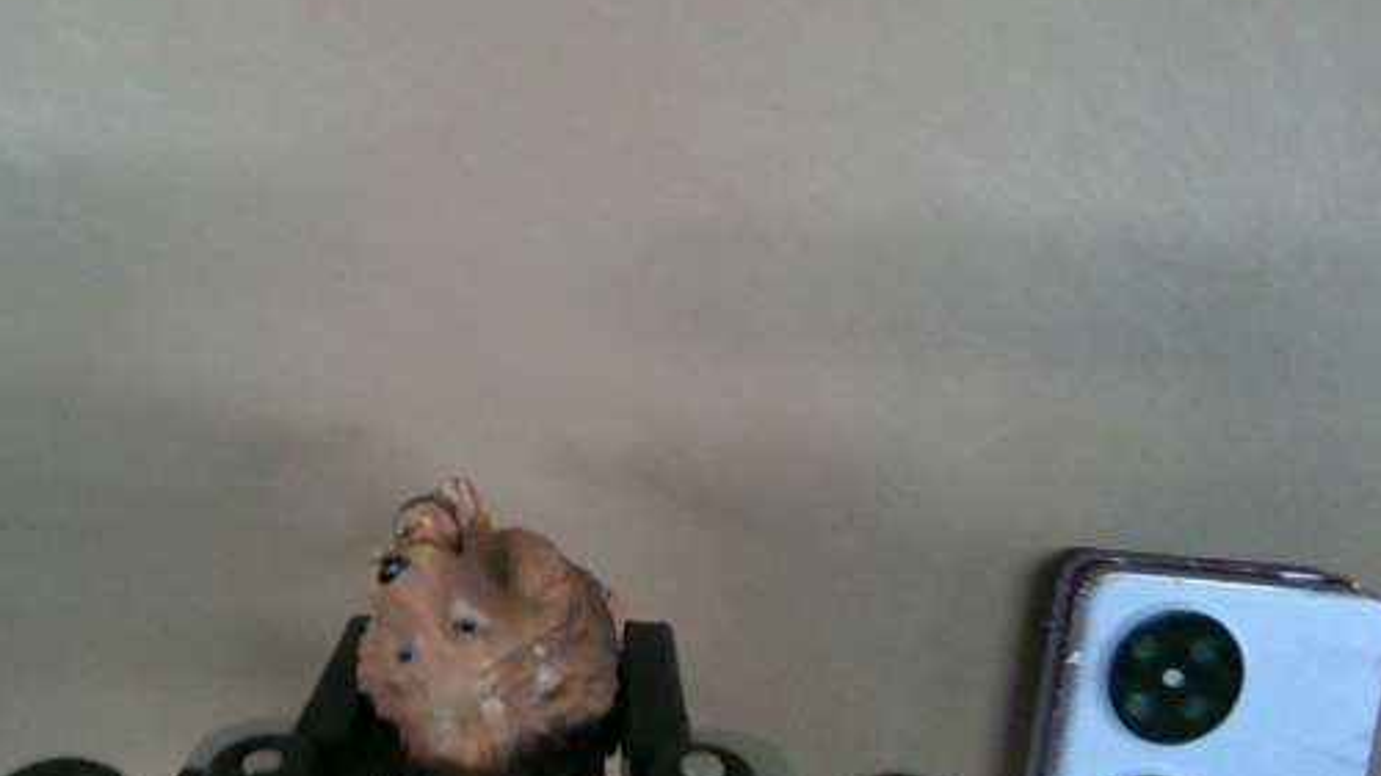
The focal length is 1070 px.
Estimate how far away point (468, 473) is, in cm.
24.5
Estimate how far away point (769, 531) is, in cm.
24.8
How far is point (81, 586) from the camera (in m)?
0.246
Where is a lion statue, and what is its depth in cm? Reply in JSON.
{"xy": [493, 655], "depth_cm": 13.0}
